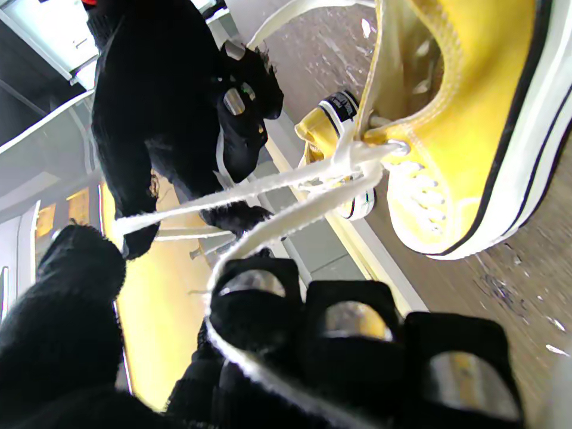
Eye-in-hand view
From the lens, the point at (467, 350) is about 6.2 centimetres away.
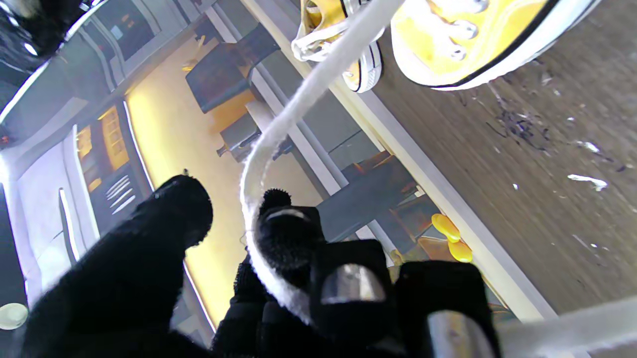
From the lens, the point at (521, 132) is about 20.0 centimetres away.
